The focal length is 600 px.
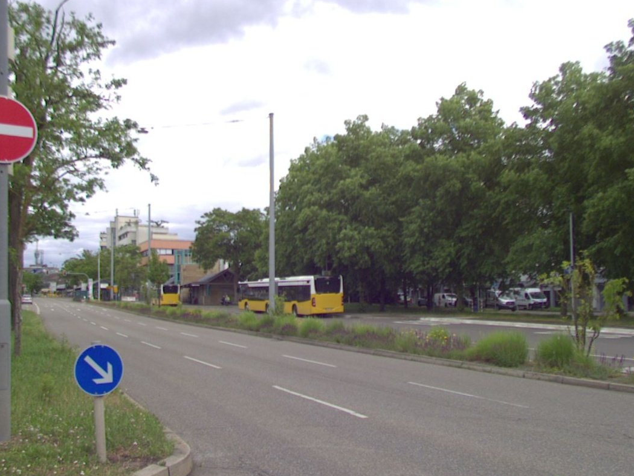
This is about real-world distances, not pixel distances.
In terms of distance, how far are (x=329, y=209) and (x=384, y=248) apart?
5.59 metres

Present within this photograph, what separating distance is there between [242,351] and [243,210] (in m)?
56.3

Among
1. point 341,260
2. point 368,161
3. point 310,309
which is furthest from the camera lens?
point 341,260

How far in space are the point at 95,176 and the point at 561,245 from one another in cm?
2987

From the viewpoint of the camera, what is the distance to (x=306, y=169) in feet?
182

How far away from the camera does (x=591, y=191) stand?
3336 centimetres

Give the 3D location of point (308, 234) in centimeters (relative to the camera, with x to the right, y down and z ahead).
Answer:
(-75, -25, 4872)

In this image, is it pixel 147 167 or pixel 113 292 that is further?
pixel 113 292

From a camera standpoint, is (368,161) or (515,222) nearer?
(515,222)

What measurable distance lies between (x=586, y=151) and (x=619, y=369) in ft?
74.5

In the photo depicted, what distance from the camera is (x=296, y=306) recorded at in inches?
1788

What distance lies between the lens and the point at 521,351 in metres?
14.6

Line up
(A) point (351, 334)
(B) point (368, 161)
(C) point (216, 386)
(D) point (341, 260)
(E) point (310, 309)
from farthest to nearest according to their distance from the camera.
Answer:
(D) point (341, 260) > (B) point (368, 161) > (E) point (310, 309) > (A) point (351, 334) > (C) point (216, 386)

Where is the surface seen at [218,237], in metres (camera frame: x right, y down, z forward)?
(-12.14, -0.05, 73.71)

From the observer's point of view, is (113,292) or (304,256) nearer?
(304,256)

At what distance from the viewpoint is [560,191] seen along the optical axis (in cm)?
3515

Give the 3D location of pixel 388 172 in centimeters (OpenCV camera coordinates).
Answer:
(547, -487, 4743)

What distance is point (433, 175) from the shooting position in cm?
4195

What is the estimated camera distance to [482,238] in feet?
140

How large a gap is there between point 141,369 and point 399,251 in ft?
108

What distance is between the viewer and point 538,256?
35465 mm

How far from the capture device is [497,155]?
39777 mm

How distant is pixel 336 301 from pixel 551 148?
16960mm
